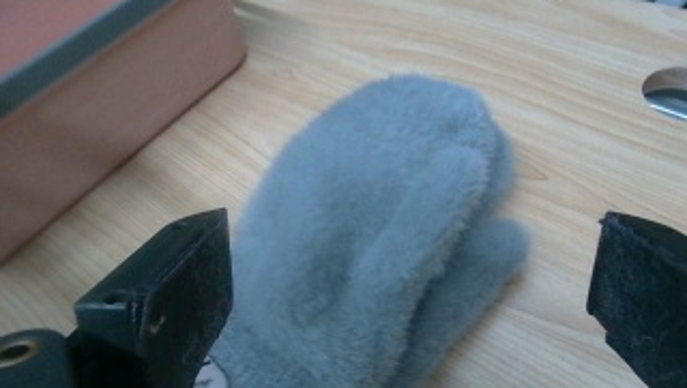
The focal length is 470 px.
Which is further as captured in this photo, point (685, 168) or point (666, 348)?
point (685, 168)

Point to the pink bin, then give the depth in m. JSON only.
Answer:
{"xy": [61, 121], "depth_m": 0.273}

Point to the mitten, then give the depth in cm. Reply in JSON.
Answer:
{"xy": [383, 239], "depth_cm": 18.7}

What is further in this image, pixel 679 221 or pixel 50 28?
pixel 50 28

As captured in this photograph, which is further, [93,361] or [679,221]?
[679,221]

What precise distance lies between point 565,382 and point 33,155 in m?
0.296

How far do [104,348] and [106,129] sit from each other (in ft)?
0.873

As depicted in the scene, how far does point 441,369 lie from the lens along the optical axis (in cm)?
20.0

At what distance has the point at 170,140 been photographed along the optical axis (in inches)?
12.94

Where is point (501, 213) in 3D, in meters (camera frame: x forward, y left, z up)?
(0.245, -0.084, -0.010)

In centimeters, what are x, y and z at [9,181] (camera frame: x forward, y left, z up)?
(26.5, 18.4, 0.7)

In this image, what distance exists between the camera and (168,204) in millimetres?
291

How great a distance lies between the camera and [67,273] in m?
0.272

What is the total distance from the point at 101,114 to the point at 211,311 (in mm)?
246

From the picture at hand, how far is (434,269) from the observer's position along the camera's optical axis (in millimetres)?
176

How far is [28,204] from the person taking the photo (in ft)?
0.917

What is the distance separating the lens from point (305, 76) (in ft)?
1.139

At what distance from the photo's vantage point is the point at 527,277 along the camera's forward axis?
220mm

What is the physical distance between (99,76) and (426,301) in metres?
0.226
